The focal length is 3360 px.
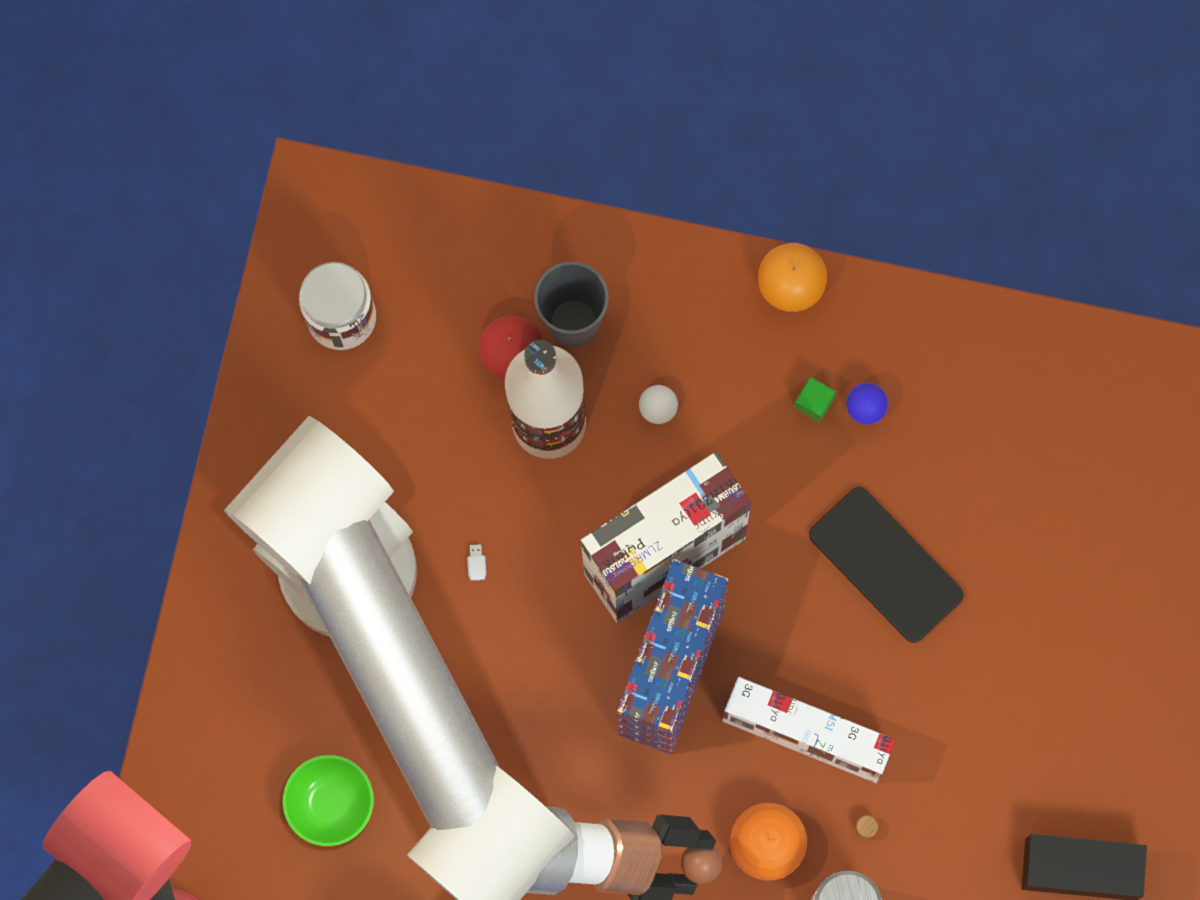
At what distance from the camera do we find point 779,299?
135.15 inches

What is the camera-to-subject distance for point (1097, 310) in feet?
11.406

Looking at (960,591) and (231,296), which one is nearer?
(960,591)

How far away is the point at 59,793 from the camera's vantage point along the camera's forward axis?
420.6 cm

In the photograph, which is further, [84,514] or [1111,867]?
[84,514]

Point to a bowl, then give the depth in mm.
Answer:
(328, 800), 3381 mm

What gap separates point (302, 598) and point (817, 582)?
1.714ft

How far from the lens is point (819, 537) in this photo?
134.81 inches

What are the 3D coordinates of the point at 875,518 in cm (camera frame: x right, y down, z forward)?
(28.1, 7.0, 342.7)

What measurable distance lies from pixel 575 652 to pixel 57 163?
4.301 ft

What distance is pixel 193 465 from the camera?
428.9 centimetres

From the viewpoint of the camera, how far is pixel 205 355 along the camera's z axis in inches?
169.98

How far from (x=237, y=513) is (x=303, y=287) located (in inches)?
16.66

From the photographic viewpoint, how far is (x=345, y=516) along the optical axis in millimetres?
3039

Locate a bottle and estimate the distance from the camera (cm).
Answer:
[546,400], 324.4 cm

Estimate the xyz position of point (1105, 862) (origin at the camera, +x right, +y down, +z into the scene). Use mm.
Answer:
(497, 405, 3306)

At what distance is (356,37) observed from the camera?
4401 mm

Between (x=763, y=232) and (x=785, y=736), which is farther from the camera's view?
(x=763, y=232)

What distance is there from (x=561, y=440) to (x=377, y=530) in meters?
0.254
